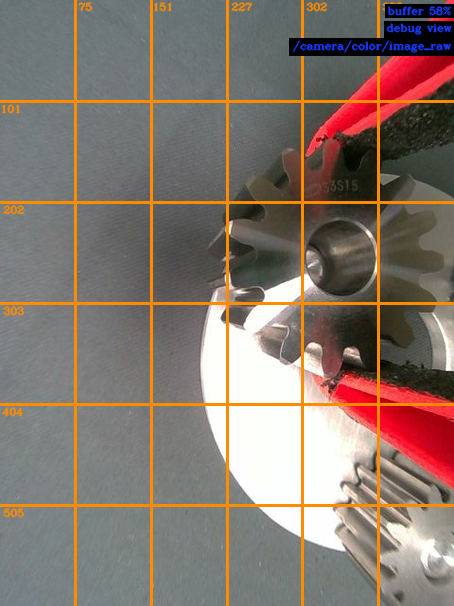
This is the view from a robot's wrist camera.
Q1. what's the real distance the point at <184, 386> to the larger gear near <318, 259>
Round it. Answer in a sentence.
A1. It's about 6 cm.

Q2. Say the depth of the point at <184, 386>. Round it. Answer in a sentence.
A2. The depth is 12 cm.

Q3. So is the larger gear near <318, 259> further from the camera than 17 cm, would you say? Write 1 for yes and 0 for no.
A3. 0

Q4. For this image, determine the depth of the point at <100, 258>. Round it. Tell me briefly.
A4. 12 cm.

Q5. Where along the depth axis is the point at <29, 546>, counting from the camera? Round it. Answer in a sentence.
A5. It's about 11 cm away.

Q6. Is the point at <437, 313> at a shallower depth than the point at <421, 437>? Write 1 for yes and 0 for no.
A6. 0

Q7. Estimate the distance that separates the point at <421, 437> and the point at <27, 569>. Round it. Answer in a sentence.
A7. It's about 12 cm.

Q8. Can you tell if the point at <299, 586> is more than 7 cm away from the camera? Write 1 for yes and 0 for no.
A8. 1

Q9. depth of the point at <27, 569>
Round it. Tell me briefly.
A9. Estimated at 11 cm.

